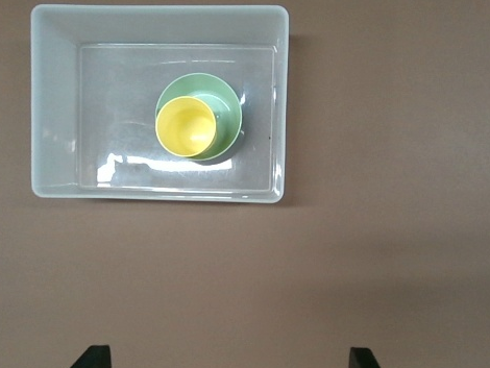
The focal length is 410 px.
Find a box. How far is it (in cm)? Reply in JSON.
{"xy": [55, 101], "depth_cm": 54.8}
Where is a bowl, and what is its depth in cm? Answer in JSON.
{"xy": [230, 105], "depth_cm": 57.7}
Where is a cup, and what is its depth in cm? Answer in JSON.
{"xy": [187, 127], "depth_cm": 52.6}
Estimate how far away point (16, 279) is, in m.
0.617
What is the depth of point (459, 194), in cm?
59.1
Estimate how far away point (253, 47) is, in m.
0.587
